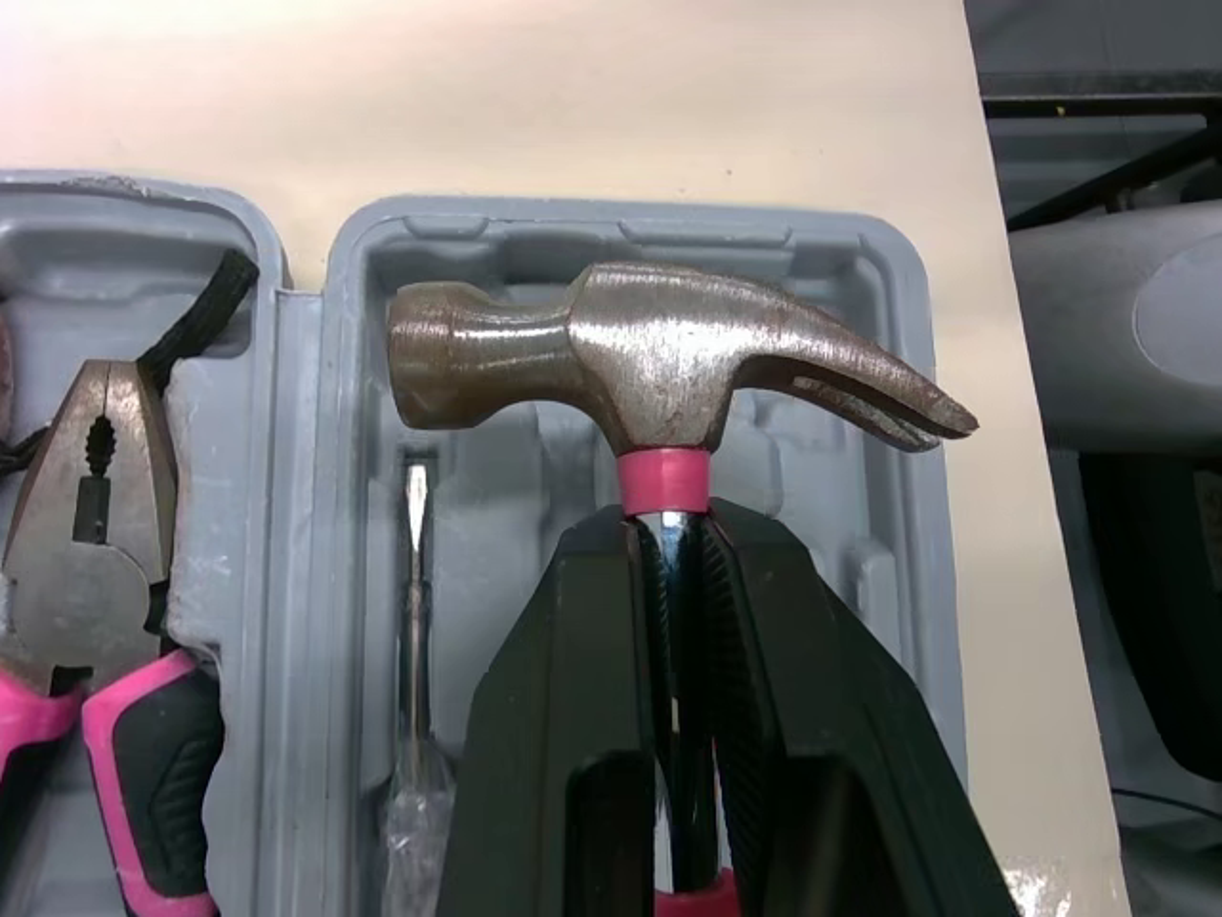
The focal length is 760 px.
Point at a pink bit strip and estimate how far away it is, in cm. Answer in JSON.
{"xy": [659, 478], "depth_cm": 9.4}
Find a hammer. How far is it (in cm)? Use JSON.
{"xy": [646, 344], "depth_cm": 9.5}
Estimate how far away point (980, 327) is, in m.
0.179
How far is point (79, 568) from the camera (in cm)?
14.0
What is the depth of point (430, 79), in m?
0.179
